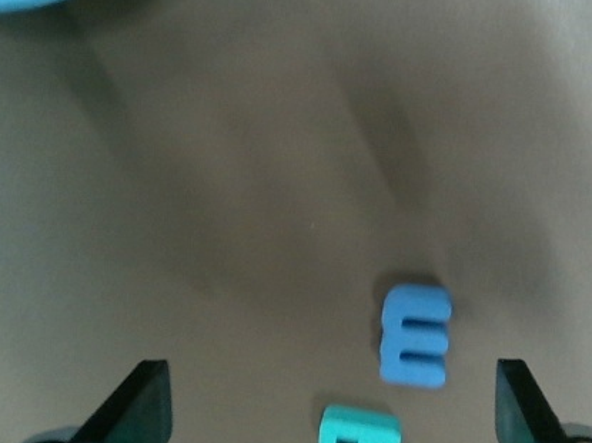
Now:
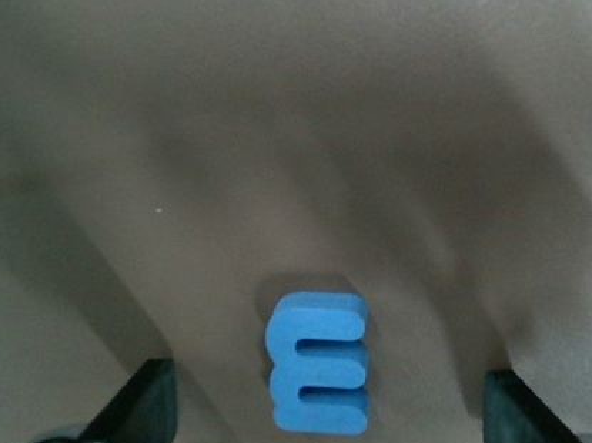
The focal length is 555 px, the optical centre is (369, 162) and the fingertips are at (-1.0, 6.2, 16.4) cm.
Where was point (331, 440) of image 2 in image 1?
[416, 392]
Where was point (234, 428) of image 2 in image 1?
[347, 378]
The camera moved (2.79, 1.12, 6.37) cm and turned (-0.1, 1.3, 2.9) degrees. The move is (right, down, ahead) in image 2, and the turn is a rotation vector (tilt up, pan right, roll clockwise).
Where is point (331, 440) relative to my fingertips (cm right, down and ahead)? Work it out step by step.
Same point in image 1: (416, 392)
Lens distortion: small
Without the rotation = (416, 392) rotated by (0.1, -1.3, -2.9) degrees = (415, 388)
Parallax in x = 415 - 331 = 84 px
Pixels from centre = 415 - 369 = 46 px
Depth = (focal length * move right - pixels from centre * move ahead) / parallax = (555 * 2.79 - 46 * 6.37) / 84 = (1548.45 - 293.02) / 84 = 1255.43 / 84 = 14.9 cm
Right of the camera = (x - centre x) * depth / focal length = (331 - 369) * 14.9 / 555 = -1.0 cm
Down from the camera = (y - centre y) * depth / focal length = (440 - 162) * 14.9 / 555 = 7.5 cm
Offset = (right, down, depth) - fingertips = (-1.0, 7.5, 14.9) - (-1.0, 6.2, 16.4) = (0.0, 1.3, -1.5) cm
Between the fingers? maybe
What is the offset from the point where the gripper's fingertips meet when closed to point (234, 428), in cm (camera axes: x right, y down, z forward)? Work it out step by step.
Same point in image 1: (347, 378)
Lens distortion: small
Without the rotation = (347, 378) rotated by (0.1, -1.3, -2.9) degrees = (345, 378)
Parallax in x = 345 - 234 = 111 px
Pixels from centre = 345 - 369 = -24 px
Depth = (focal length * move right - pixels from centre * move ahead) / parallax = (555 * 2.79 - (-24) * 6.37) / 111 = (1548.45 - (-152.88)) / 111 = 1701.33 / 111 = 15.3 cm
Right of the camera = (x - centre x) * depth / focal length = (234 - 369) * 15.3 / 555 = -3.7 cm
Down from the camera = (y - centre y) * depth / focal length = (428 - 162) * 15.3 / 555 = 7.3 cm
Offset = (right, down, depth) - fingertips = (-3.7, 7.3, 15.3) - (-1.0, 6.2, 16.4) = (-2.7, 1.1, -1.1) cm
Between the fingers? maybe
